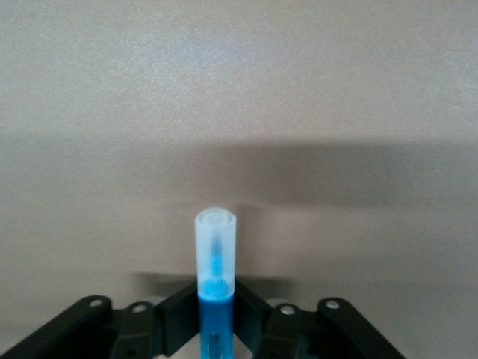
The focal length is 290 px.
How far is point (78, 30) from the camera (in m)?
0.13
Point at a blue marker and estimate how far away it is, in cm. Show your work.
Pixel: (214, 253)
Opposite edges: (197, 282), (234, 282)
Size in the image = 234 - 197 = 37 px
True size ≈ 1.6 cm
Depth = focal length · true size / size in the image = 290 · 1.6 / 37 = 12.5 cm
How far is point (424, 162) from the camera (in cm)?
13.1
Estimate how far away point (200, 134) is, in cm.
13.5
